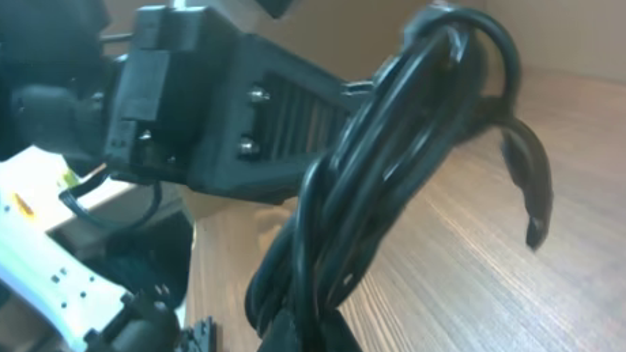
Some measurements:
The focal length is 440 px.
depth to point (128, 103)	16.4 centimetres
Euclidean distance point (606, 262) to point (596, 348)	10.5 centimetres
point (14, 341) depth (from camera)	241.1 centimetres
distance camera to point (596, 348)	38.0 centimetres
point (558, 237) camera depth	50.1 centimetres
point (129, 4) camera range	87.3 centimetres
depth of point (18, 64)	21.1 centimetres
